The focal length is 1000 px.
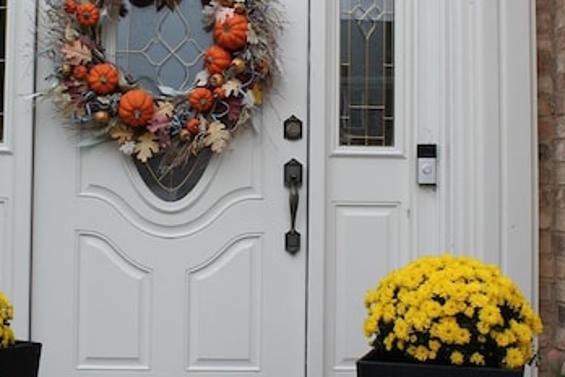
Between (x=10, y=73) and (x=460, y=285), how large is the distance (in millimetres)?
1826

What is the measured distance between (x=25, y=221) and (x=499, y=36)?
1772 millimetres

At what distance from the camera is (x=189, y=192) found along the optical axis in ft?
11.8

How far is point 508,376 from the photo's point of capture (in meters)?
2.52

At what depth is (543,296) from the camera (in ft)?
11.6

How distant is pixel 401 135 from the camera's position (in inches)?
143

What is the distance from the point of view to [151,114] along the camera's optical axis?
11.3 feet

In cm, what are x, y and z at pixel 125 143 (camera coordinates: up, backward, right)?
(16, -348, -55)

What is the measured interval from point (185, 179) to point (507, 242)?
3.73 ft

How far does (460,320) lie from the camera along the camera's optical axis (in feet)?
8.46

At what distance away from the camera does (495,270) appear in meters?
2.71

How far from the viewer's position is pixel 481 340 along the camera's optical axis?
257cm

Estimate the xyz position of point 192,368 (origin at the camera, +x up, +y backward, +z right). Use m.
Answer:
(-0.63, -3.57, -0.32)

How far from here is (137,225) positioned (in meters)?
3.58

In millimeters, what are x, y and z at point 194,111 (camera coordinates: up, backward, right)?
(270, -3498, -310)

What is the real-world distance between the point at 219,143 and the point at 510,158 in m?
1.00

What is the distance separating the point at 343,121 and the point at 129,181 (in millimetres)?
801

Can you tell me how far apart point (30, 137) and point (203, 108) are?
2.07ft
